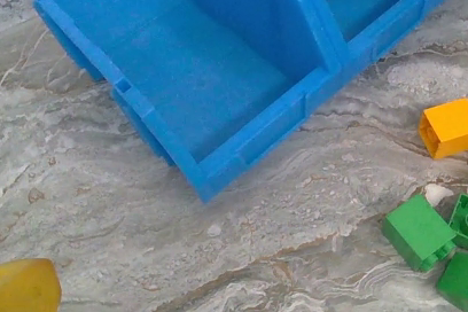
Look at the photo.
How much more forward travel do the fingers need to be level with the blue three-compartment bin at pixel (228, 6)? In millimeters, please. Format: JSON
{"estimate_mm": 370}
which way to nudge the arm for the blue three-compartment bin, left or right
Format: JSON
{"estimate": "left"}
